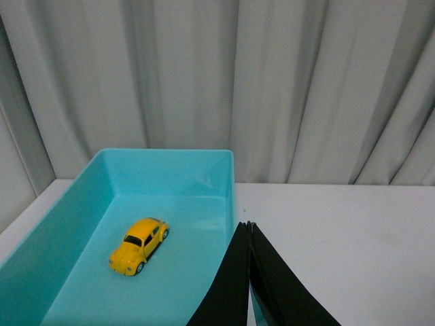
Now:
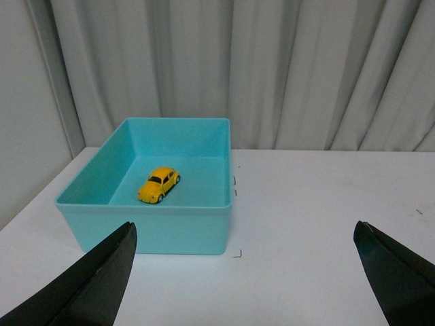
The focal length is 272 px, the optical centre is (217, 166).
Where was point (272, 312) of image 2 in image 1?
out of view
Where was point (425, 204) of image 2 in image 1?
out of view
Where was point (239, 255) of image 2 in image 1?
hidden
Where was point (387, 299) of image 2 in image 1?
on the gripper
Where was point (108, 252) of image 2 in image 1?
on the gripper
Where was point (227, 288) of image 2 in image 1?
hidden
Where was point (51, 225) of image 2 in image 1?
hidden
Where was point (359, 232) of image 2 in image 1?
on the gripper
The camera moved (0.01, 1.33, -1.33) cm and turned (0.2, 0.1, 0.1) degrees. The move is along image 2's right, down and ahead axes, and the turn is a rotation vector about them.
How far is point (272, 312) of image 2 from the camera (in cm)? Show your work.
Same point in image 1: out of view, so can't triangulate
Estimated depth ≈ 33.6 cm
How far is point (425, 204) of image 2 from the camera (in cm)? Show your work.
Same point in image 1: out of view, so can't triangulate
Estimated depth ≈ 53.5 cm
